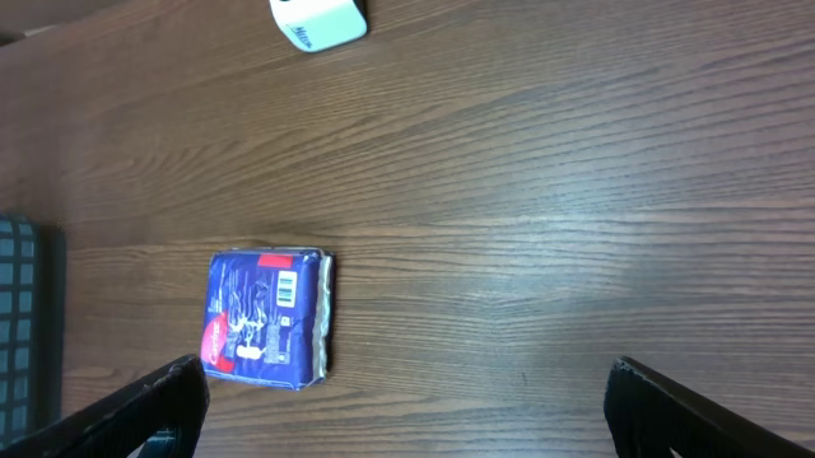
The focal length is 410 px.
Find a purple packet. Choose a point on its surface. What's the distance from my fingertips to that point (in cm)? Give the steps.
Where the fingertips would meet: pixel (402, 379), depth ≈ 9.5 cm
Purple packet: pixel (268, 316), depth ≈ 39.6 cm
Forward = object depth - fingertip depth = 39.6 - 9.5 = 30.1 cm
Right of the fingertips ≈ -13.0 cm
Down from the fingertips ≈ 5.0 cm
Straight-line distance = √(forward² + right² + down²) = √(30.1² + (-13.0)² + 5.0²) = 33.2 cm
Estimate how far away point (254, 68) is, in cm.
51.5
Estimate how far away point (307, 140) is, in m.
0.472
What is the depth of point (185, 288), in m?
0.512
